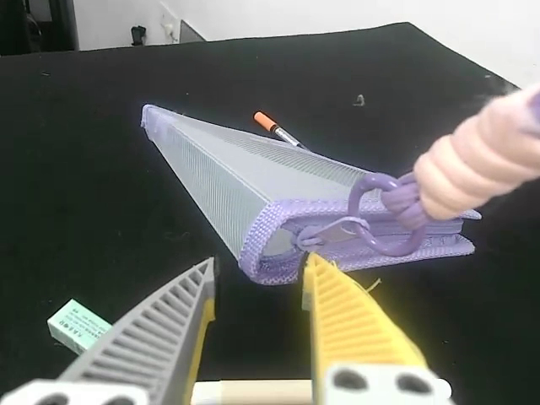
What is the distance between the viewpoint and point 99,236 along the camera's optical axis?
26.1cm

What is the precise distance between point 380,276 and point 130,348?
0.22 metres

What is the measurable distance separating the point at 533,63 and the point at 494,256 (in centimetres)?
41.9

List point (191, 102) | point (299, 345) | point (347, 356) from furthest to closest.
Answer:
point (191, 102), point (299, 345), point (347, 356)

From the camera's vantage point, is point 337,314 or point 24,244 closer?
point 337,314

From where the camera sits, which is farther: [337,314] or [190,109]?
[190,109]

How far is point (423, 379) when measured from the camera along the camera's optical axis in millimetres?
76

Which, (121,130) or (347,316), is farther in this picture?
(121,130)

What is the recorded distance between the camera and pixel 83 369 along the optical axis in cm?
7.6

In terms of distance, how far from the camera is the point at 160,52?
45.9 centimetres

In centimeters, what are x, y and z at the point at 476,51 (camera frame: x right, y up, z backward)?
(34.8, 23.6, -62.1)

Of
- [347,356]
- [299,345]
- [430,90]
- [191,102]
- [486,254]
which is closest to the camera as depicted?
[347,356]

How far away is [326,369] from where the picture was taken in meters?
0.08

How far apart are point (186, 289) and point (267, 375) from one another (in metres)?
0.13

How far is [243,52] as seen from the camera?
0.49 m

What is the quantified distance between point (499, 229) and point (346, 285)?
0.929 ft

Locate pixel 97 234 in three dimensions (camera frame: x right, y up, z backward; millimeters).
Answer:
(-111, -25, -262)

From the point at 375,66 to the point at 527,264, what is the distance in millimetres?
324

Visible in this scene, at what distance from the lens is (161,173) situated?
12.34 inches

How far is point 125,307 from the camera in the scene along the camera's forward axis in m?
0.23

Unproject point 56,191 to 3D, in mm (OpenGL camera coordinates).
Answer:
(-150, 4, -282)

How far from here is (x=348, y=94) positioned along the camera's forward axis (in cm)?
45.5

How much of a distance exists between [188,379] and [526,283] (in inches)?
11.66
